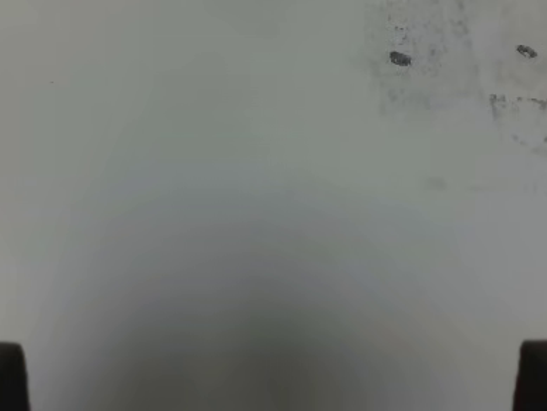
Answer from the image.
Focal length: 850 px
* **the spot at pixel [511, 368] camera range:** 111 mm.
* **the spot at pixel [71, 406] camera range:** 108 mm.
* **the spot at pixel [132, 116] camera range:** 412 mm.
